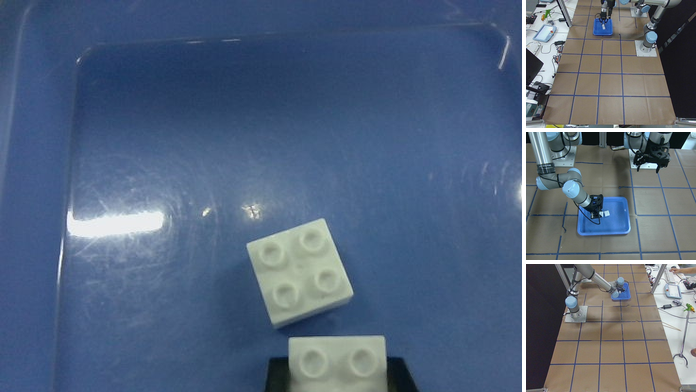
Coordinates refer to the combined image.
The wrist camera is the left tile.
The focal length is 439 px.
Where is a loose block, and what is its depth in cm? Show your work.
Position in the image: (299, 272)
Opposite edges: (284, 230), (314, 314)
Apparent span = √((314 - 284)² + (314 - 230)²) = 89 px
Real span ≈ 3.4 cm
Distance = focal length × real span / apparent span = 439 × 3.4 / 89 = 16.8 cm
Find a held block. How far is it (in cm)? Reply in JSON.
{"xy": [338, 387], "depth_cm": 14.3}
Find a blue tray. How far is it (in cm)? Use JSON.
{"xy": [169, 112], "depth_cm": 20.9}
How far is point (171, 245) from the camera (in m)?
0.19
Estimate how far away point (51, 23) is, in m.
0.20
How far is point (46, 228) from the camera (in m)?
0.18
